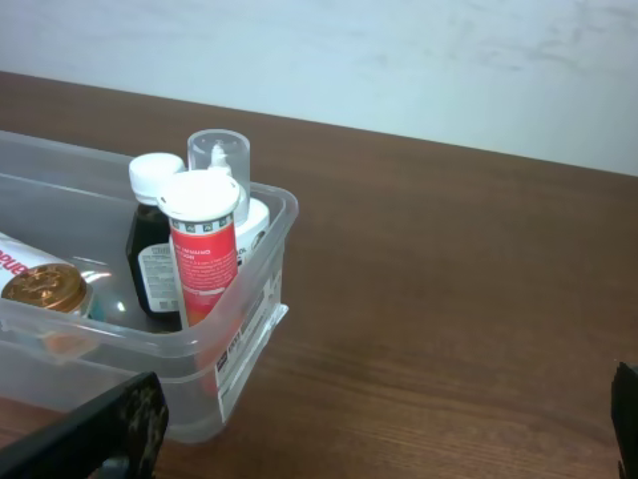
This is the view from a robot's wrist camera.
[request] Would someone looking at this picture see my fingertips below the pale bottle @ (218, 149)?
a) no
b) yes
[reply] b
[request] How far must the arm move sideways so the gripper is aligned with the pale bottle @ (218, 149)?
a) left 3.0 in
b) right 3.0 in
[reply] a
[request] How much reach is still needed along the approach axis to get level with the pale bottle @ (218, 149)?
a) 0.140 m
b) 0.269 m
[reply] a
